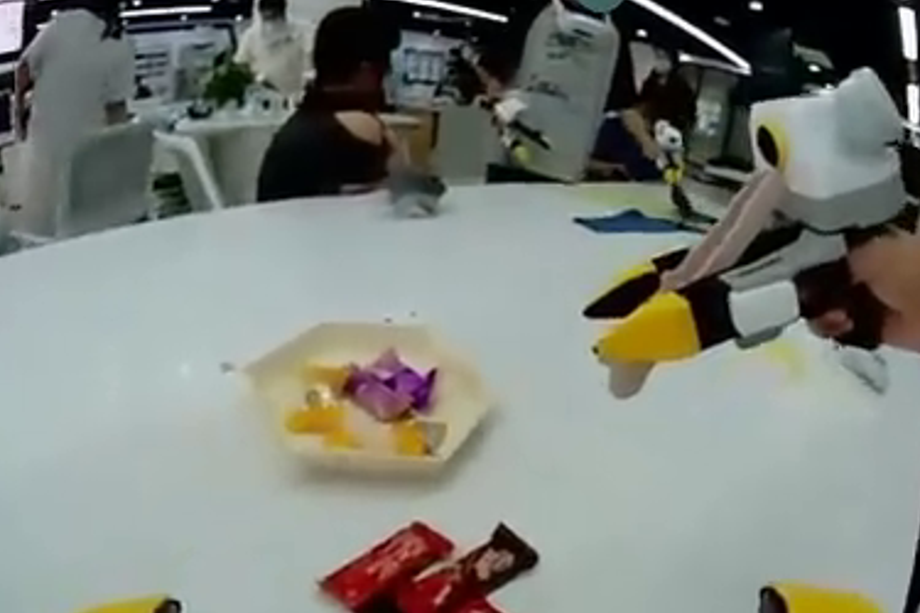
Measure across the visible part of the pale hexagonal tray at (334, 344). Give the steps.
True span ≈ 20.2 cm
Opposite edges: (258, 397), (491, 397)
Span in the image = 491 - 258 = 233 px
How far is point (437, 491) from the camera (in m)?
0.372
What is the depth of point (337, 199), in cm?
106.4
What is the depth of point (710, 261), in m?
0.231
